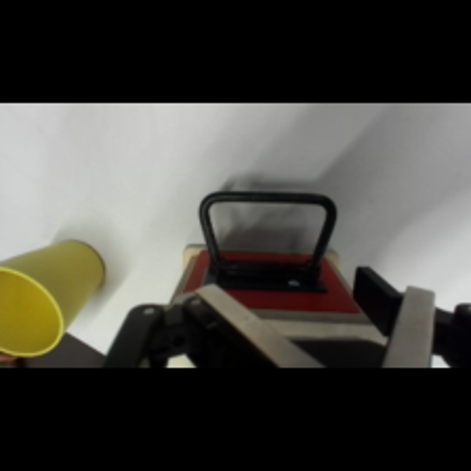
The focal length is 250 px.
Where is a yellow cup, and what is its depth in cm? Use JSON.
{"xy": [38, 312], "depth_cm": 23.5}
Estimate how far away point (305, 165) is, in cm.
21.9
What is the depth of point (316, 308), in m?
0.153
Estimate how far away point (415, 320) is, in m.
0.088
